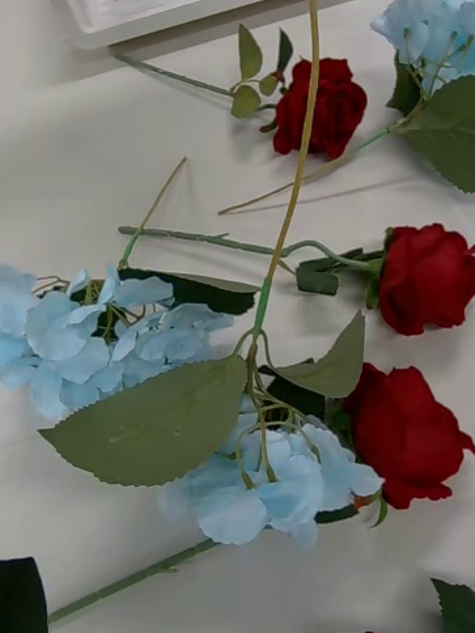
Which is the closer of the two, the point at column 152, row 212 or the point at column 283, row 368?
a: the point at column 283, row 368 b: the point at column 152, row 212
a

Let me know the depth of the point at column 76, row 538.
a: 0.79 m b: 0.52 m c: 0.35 m
c

How far does the camera sit from the point at column 466, row 595?
a: 0.45 m b: 0.27 m
b

Measure the straight-line distance from the point at column 152, row 212 to the point at column 76, row 538.
a: 0.29 m b: 0.19 m c: 0.44 m d: 0.12 m
a

Is the point at column 98, row 352 nearer the camera than the point at column 291, row 327 is?
a: Yes b: No
a

